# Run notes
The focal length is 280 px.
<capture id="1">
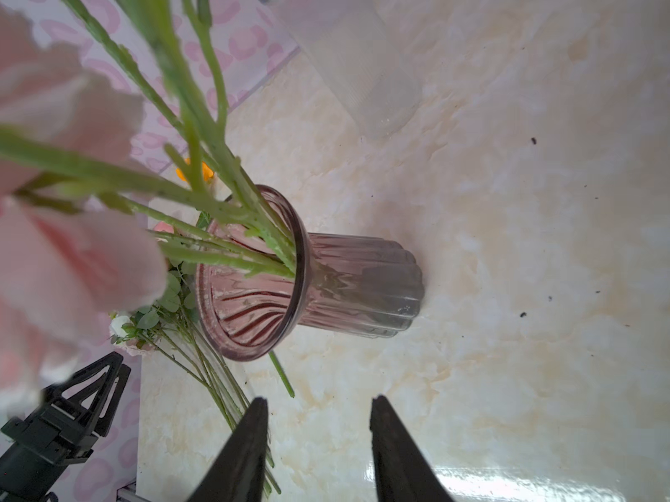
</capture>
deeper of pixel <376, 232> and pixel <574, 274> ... Pixel <376, 232>
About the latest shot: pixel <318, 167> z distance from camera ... 16.8 inches
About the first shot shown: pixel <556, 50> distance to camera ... 11.1 inches
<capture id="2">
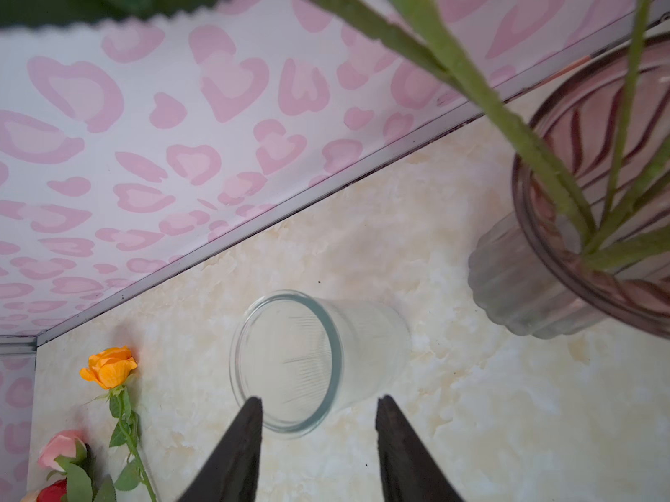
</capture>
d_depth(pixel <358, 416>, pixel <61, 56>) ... 4.7 inches
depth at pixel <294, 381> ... 5.4 inches
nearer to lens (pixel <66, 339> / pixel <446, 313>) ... Pixel <446, 313>
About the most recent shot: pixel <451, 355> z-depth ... 11.5 inches
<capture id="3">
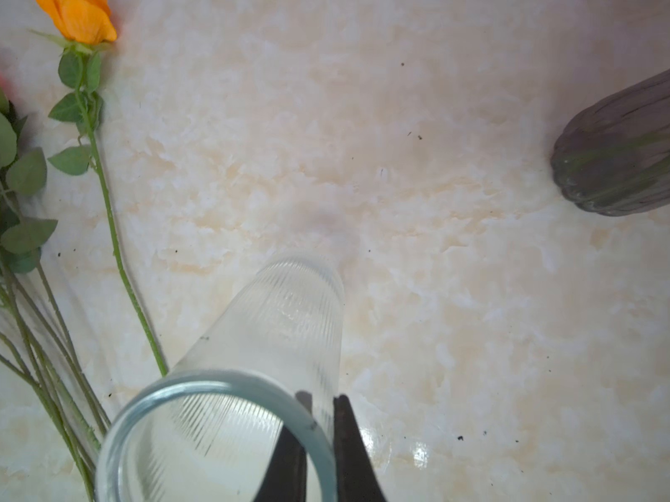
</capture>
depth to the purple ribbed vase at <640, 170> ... 9.2 inches
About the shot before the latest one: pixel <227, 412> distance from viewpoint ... 14.3 inches
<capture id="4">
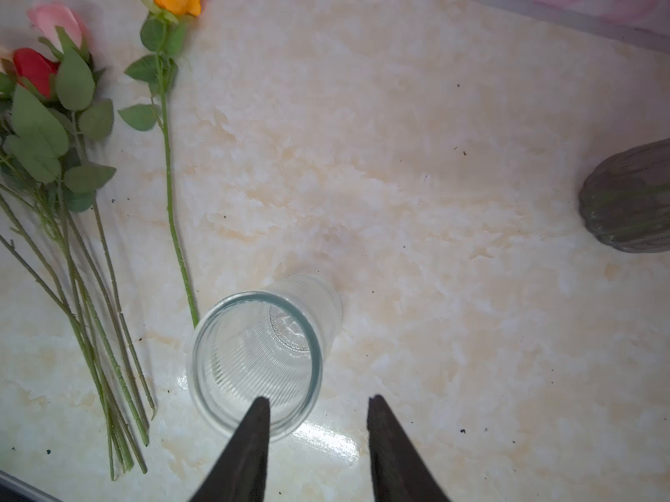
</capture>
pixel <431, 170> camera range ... 13.3 inches
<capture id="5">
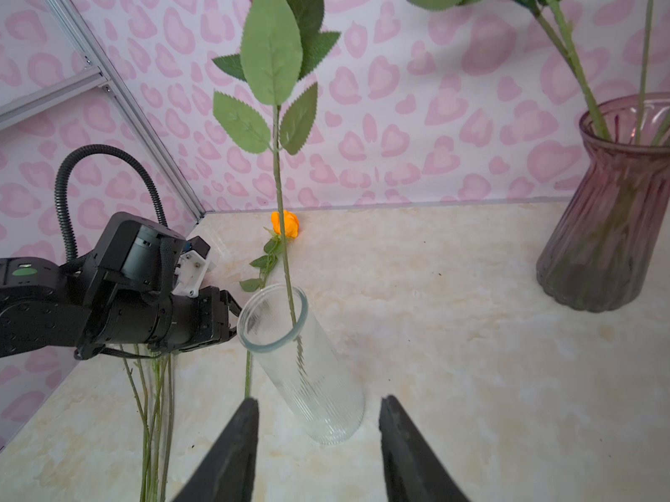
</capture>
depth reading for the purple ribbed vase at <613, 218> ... 12.0 inches
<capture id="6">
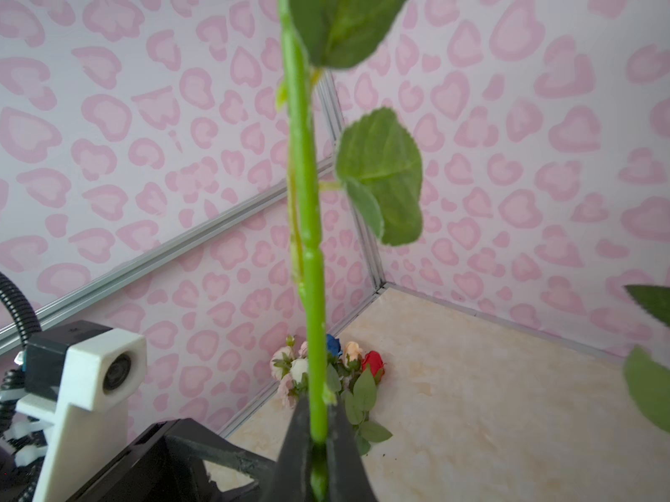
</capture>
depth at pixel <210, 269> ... 24.3 inches
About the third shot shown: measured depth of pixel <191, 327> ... 12.0 inches
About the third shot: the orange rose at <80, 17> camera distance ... 11.3 inches
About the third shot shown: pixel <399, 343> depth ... 11.7 inches
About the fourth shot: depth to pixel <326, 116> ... 13.6 inches
